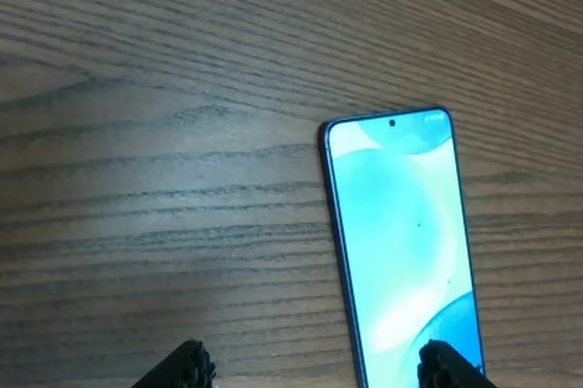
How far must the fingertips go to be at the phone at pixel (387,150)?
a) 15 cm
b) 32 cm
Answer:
a
